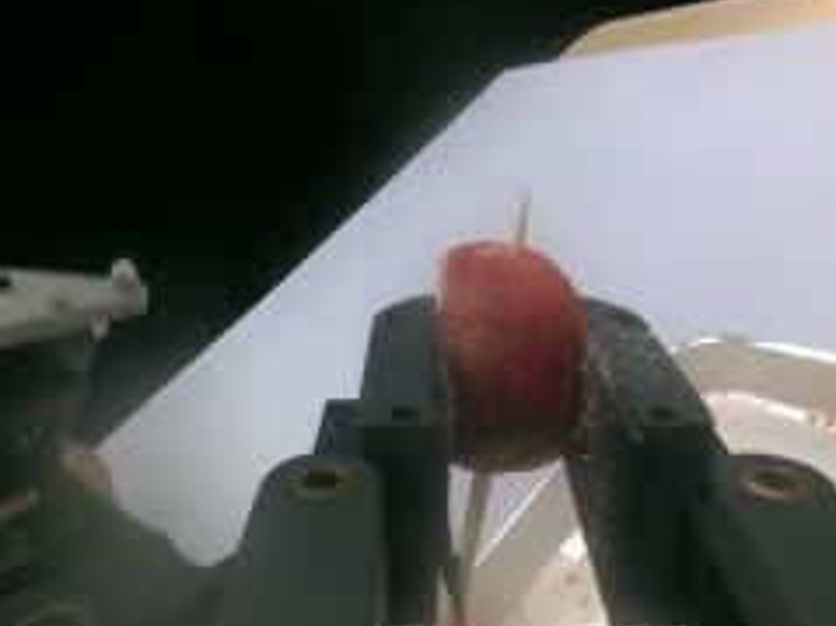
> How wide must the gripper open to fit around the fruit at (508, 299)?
approx. 0.7 inches
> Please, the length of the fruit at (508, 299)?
approx. 1.2 inches
